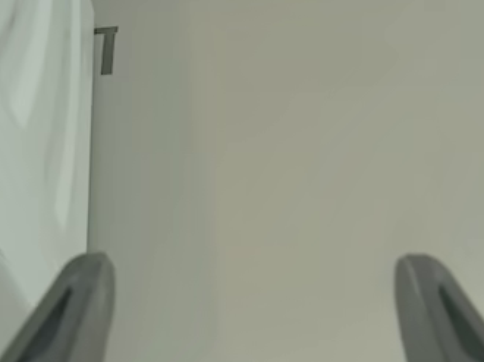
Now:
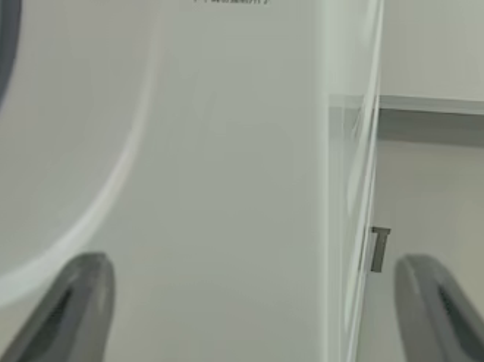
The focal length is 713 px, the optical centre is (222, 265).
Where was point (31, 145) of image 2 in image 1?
out of view
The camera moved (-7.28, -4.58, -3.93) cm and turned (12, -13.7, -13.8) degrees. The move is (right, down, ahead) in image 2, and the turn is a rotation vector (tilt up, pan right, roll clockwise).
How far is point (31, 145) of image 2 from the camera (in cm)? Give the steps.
In image 1: out of view, so can't triangulate
Estimated depth ≈ 32.3 cm
